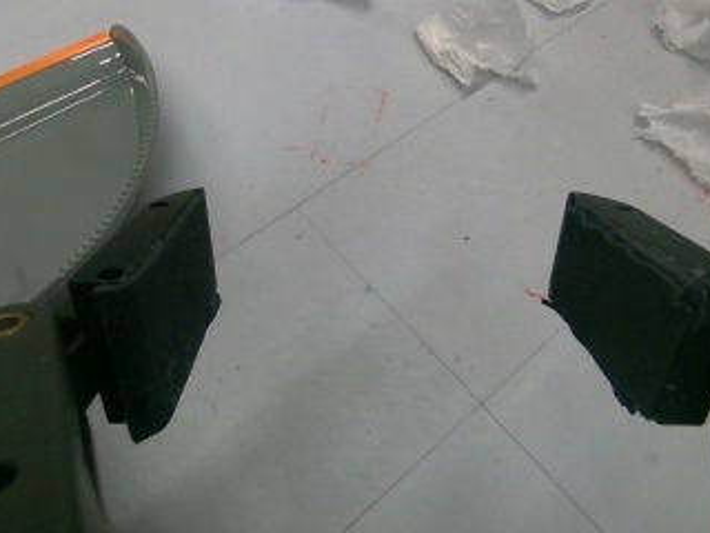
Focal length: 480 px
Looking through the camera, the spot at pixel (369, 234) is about 172 millimetres away.
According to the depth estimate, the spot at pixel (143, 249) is 82 millimetres from the camera.
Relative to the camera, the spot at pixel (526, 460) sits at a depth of 134 millimetres.
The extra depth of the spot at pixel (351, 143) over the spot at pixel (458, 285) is 32 millimetres.
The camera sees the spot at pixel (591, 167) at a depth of 183 millimetres.
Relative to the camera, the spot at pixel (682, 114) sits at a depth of 189 millimetres.
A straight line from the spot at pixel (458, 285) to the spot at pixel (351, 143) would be 73 millimetres long.
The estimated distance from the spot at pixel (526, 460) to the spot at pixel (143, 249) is 115 millimetres.
